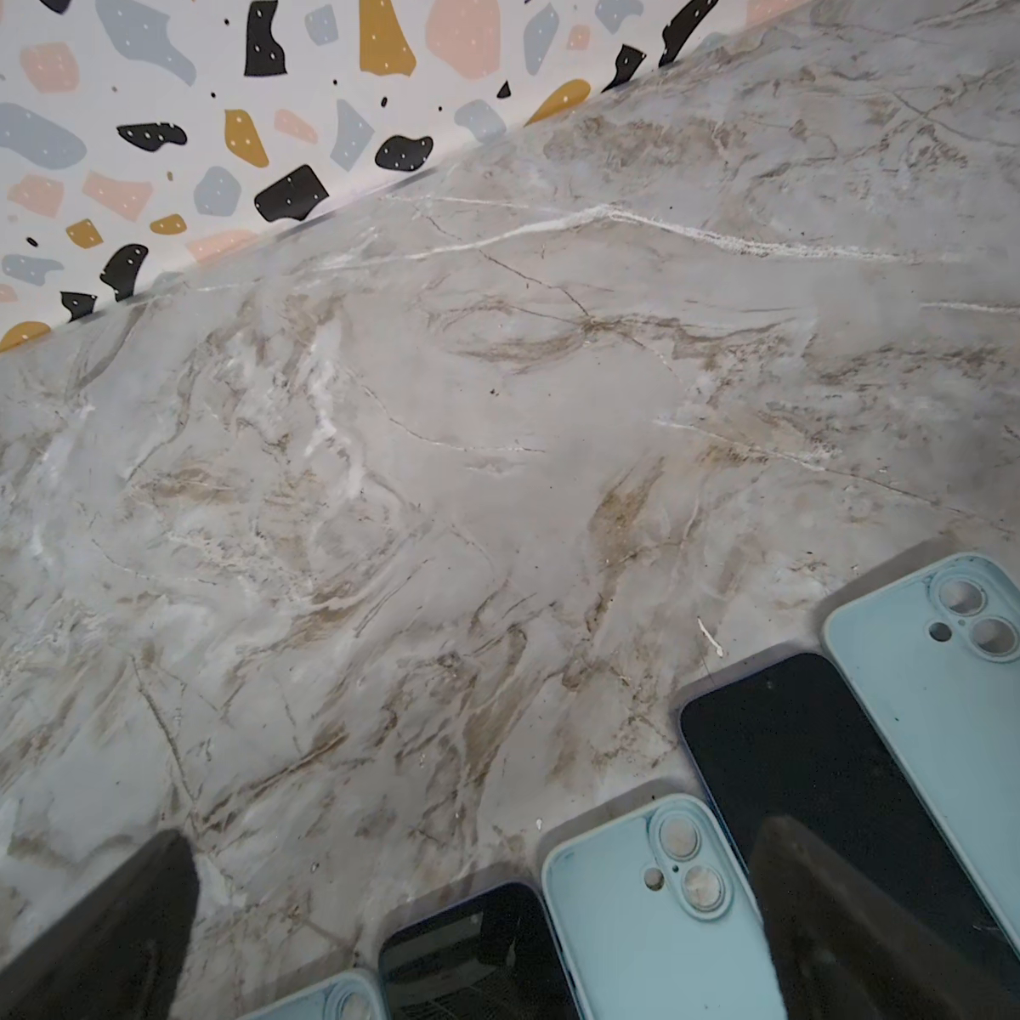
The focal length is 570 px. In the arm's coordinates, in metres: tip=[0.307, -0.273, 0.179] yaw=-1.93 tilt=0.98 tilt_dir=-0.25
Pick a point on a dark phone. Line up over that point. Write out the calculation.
Dark phone: pixel (474, 965)
Spot straight below the gripper: (532, 872)
Gap right in the picture: about -0.023 m
Gap up in the picture: about -0.030 m
Picture right, in the arm's axes = (cos(yaw), sin(yaw)) = (cos(-1.93), sin(-1.93)) = (-0.352, -0.936)
Picture up, in the arm's axes = (-sin(yaw), cos(yaw)) = (0.936, -0.352)
Move = gap right * picture right + gap up * picture up = -0.023 * (-0.352, -0.936) + (-0.030) * (0.936, -0.352) = (-0.020, 0.032) m
Target = tip + move = (0.307, -0.273) + (-0.020, 0.032) = (0.287, -0.241) m
Length of the move = sqrt((-0.020)^2 + 0.032^2) = 0.038 m
Lined up before the move (within 0.02 m)? 0.038 >= 0.02, so no
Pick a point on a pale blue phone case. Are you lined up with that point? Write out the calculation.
Pale blue phone case: pixel (338, 989)
Spot straight below the gripper: (532, 872)
Gap right in the picture: about -0.081 m
Gap up in the picture: about -0.039 m
Picture right, in the arm's axes = (cos(yaw), sin(yaw)) = (cos(-1.93), sin(-1.93)) = (-0.352, -0.936)
Picture up, in the arm's axes = (-sin(yaw), cos(yaw)) = (0.936, -0.352)
Move = gap right * picture right + gap up * picture up = -0.081 * (-0.352, -0.936) + (-0.039) * (0.936, -0.352) = (-0.008, 0.090) m
Target = tip + move = (0.307, -0.273) + (-0.008, 0.090) = (0.299, -0.183) m
Length of the move = sqrt((-0.008)^2 + 0.090^2) = 0.090 m
Lined up (within 0.02 m)? 0.090 >= 0.02, so no
